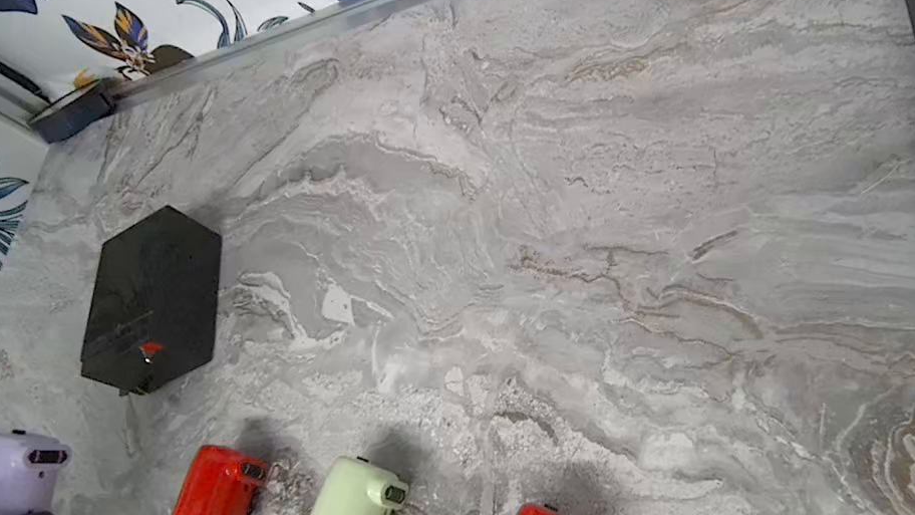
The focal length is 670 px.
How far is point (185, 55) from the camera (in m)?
0.676
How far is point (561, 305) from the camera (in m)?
0.347
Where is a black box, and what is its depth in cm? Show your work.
Location: (157, 286)
Edge pixels: (94, 289), (215, 311)
Size in the image = √((215 − 94)² + (311 − 289)²) = 123 px
True size ≈ 8.2 cm
Distance = focal length × true size ÷ size in the image = 670 × 8.2 ÷ 123 = 44.7 cm
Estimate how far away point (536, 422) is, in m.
0.329
